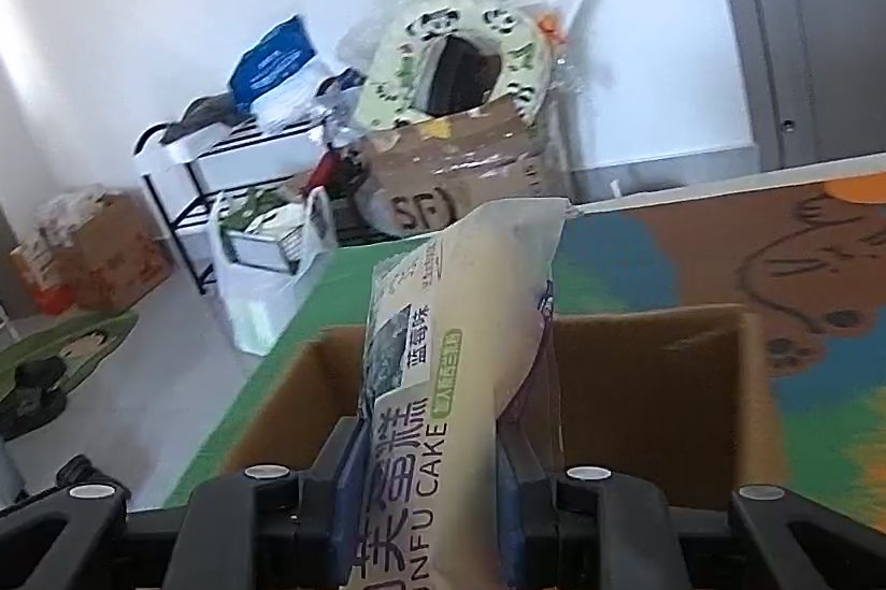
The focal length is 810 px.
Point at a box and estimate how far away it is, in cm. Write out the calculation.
Location: (437, 170)
Endpoints: (379, 188), (558, 141)
Span in pixels = √((558 - 379)² + (188 - 141)²) = 185 px
Real span ≈ 42.2 cm
Distance = focal length × real span / span in pixels = 810 × 42.2 / 185 = 184.8 cm
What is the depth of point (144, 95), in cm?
229.9
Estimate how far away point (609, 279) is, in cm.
45.2
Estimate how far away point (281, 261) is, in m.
1.823
